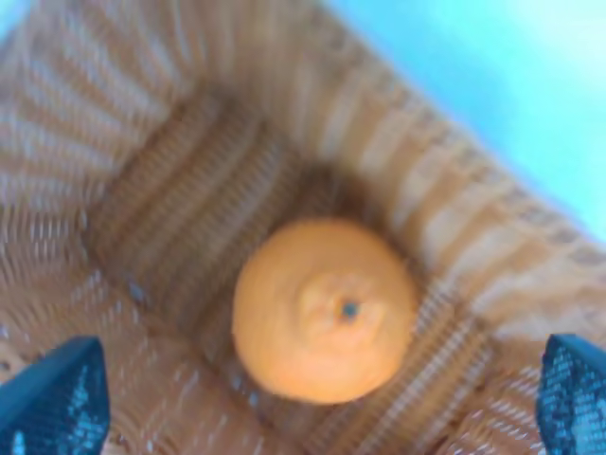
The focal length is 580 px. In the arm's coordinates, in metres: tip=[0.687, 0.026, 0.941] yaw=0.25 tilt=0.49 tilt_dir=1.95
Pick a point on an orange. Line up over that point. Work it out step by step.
Orange: at (327, 308)
Where the gripper would land: (320, 323)
Offset right in the image ≈ 0.003 m
Offset up in the image ≈ 0.007 m
Image right, in the arm's axes = (cos(yaw), sin(yaw)) = (cos(0.25), sin(0.25)) = (0.969, 0.247)
Image up, in the arm's axes = (-sin(yaw), cos(yaw)) = (-0.247, 0.969)
Move = offset right * image right + offset up * image up = 0.003 * (0.969, 0.247) + 0.007 * (-0.247, 0.969) = (0.001, 0.008) m
New position = tip + move = (0.687, 0.026) + (0.001, 0.008) = (0.688, 0.034) m
Distance to move = sqrt(0.001^2 + 0.008^2) = 0.008 m
Already lined up (within 0.02 m)? 0.008 < 0.02, so yes
